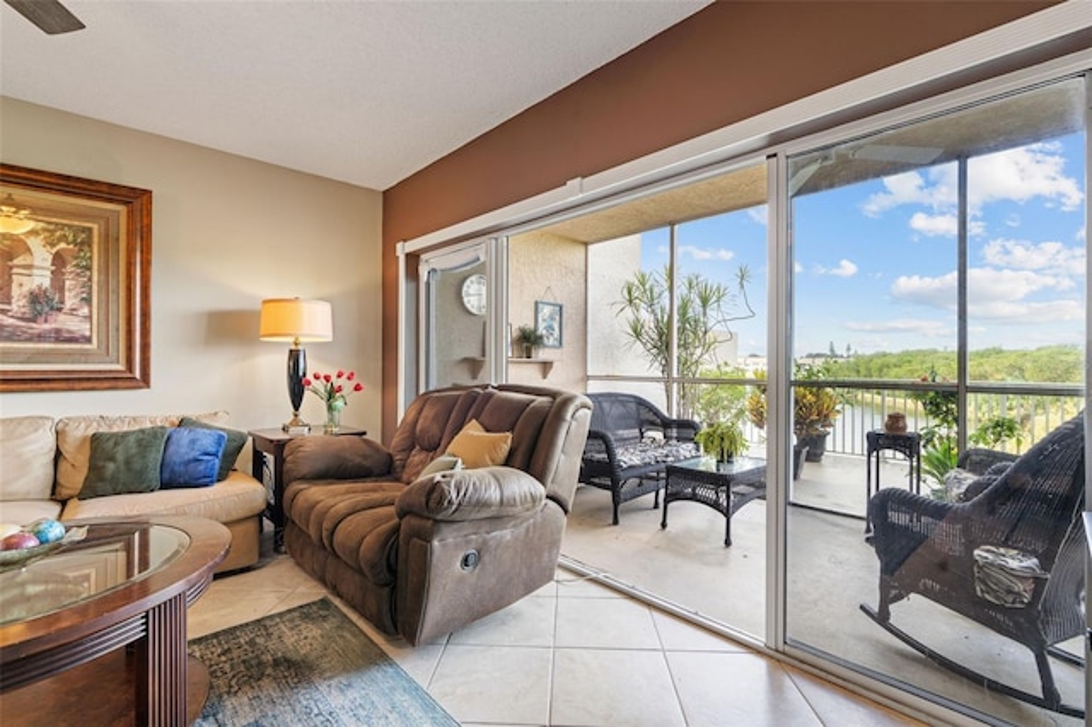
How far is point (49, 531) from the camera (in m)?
1.729
